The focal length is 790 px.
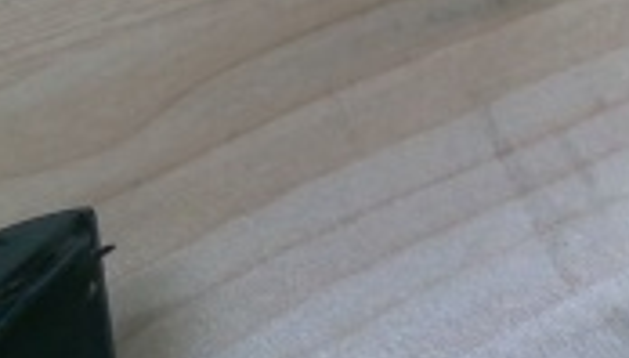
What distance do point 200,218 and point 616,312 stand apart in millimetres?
60

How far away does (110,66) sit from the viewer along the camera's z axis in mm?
131

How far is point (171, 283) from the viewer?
113 millimetres

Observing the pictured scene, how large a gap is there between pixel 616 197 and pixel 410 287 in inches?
1.30

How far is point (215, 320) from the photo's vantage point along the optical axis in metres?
0.109

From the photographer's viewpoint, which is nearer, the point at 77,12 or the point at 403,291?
the point at 403,291

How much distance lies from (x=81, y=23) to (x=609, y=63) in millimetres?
86

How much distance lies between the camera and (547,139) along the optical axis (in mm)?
116

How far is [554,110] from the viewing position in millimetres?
118

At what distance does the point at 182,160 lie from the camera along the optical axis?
0.122 meters

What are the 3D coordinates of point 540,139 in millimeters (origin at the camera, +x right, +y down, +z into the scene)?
(34, -6, 116)

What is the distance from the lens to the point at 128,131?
4.93 inches

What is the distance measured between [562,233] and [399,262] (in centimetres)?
2.4

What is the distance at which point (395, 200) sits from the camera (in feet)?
0.375

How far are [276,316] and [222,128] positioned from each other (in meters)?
0.032

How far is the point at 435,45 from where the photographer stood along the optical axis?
127mm

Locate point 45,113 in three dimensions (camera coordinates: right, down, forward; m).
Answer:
(-0.041, -0.010, 0.128)

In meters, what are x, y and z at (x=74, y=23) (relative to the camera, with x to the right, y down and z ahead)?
(-0.039, -0.026, 0.135)
